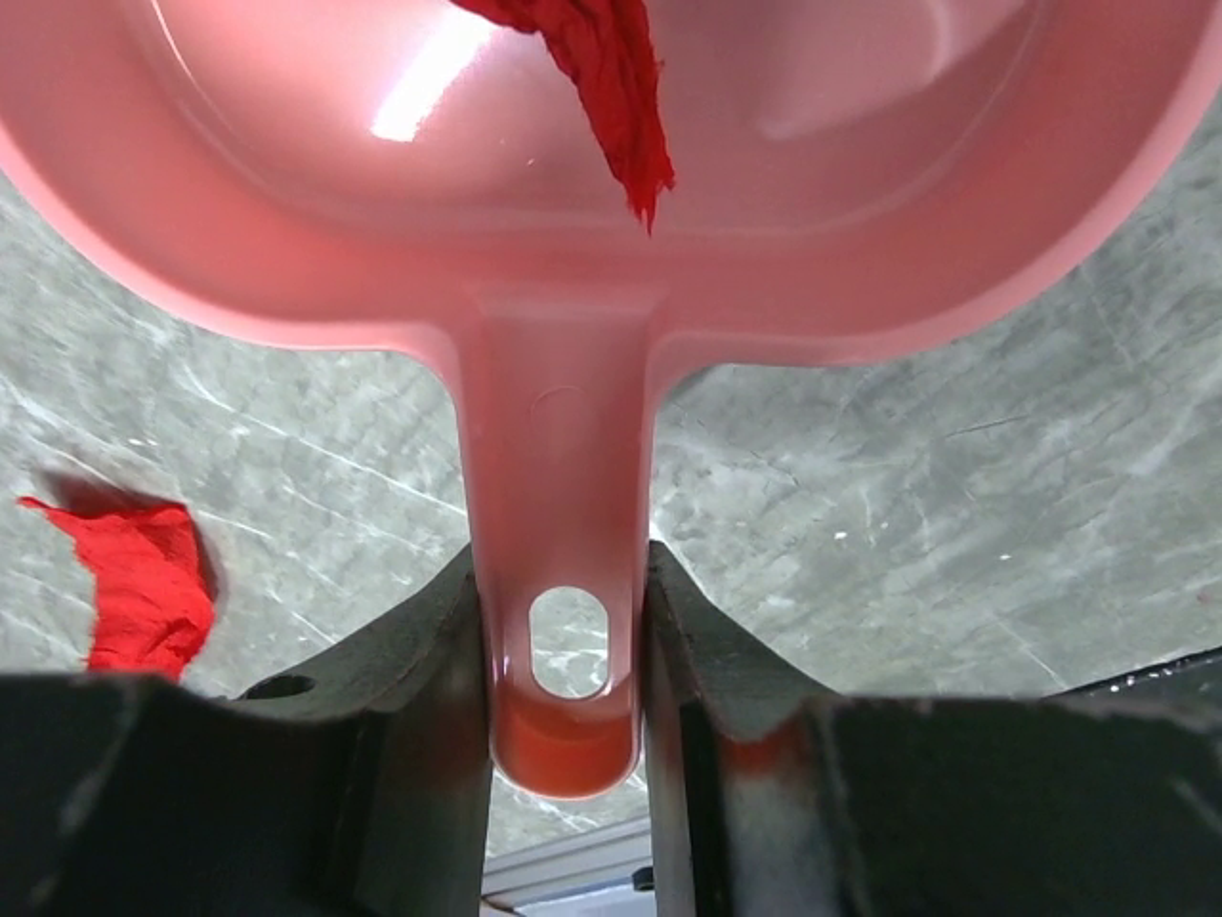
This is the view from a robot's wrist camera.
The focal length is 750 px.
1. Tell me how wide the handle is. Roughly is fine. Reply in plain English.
The true width of the handle is 25 millimeters.
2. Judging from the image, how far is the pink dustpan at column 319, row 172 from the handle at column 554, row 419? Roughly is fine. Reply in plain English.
The distance separating the pink dustpan at column 319, row 172 and the handle at column 554, row 419 is roughly 57 millimeters.
